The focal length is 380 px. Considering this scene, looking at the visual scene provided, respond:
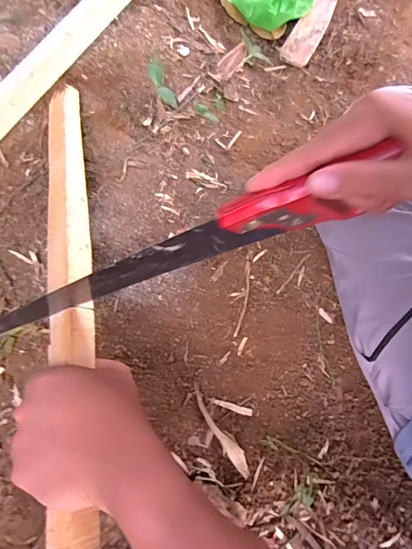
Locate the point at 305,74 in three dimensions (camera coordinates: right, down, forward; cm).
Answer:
(19.7, -39.2, 65.8)

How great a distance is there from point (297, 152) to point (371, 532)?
0.516 metres

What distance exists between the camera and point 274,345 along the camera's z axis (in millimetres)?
503

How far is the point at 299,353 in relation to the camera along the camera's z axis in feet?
1.656

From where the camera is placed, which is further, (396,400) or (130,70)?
(130,70)

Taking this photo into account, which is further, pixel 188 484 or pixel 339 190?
pixel 188 484

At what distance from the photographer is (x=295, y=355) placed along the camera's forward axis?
0.505 meters

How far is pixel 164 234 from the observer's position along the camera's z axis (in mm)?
505

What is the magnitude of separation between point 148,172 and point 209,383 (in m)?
0.285

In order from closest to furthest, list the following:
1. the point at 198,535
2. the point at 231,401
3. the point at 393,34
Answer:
the point at 198,535, the point at 231,401, the point at 393,34

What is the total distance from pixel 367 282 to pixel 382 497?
0.313m

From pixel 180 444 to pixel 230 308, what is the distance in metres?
0.169

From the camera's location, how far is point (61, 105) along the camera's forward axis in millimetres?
503

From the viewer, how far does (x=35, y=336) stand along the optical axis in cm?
51.2

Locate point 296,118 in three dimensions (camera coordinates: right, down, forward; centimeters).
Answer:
(16.8, -28.4, 62.3)

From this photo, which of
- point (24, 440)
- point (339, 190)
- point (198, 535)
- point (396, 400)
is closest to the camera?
point (339, 190)

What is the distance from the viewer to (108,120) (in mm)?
525

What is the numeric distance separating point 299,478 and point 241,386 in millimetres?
135

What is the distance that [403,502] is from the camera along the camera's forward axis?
0.529 meters

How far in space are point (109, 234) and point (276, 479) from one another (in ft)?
1.211

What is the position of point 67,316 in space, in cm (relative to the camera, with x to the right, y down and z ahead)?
(-12.9, 3.4, 41.2)

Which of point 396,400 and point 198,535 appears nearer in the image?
point 198,535

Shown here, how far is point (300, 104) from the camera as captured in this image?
63.8 cm
